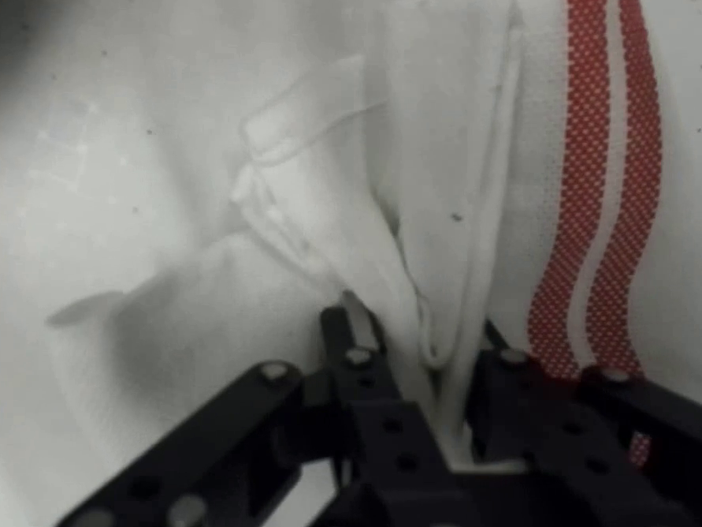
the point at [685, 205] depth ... 18.3 cm
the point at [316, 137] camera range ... 15.8 cm
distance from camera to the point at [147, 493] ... 8.4 cm
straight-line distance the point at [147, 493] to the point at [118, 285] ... 9.8 cm
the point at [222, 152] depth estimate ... 16.6 cm
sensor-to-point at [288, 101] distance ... 16.1 cm
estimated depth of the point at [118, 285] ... 16.9 cm
